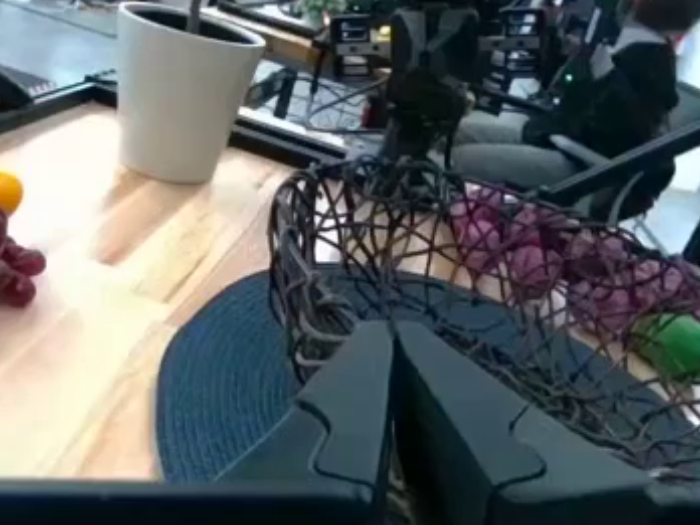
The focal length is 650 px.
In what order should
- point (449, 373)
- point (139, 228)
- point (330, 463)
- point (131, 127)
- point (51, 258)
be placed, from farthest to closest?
point (131, 127)
point (139, 228)
point (51, 258)
point (449, 373)
point (330, 463)

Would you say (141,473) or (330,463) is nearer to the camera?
(330,463)

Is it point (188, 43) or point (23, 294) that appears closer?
point (23, 294)

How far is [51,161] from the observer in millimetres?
577

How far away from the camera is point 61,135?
636 mm

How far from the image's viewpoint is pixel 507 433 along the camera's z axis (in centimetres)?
6.8

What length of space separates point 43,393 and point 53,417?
0.02m

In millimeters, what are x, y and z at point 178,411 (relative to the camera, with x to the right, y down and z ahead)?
(-91, 78, 344)

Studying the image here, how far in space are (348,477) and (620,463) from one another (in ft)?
0.09

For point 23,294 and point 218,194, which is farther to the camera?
point 218,194

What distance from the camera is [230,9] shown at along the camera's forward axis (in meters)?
1.89

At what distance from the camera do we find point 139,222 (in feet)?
1.74

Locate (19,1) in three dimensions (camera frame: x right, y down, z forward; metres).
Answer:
(-2.616, -2.066, 5.006)

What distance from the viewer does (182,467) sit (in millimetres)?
312

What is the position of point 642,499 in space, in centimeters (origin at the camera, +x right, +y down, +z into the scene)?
(1.7, 1.4, 3.8)

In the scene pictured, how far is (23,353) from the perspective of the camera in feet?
1.16

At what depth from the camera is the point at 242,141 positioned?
774 mm

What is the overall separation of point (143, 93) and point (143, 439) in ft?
1.16

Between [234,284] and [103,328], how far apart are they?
112 millimetres

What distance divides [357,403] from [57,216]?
0.48m

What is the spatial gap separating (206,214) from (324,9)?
5.153 feet

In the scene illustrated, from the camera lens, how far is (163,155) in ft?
1.97

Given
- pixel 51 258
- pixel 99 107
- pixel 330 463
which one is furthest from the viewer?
pixel 99 107
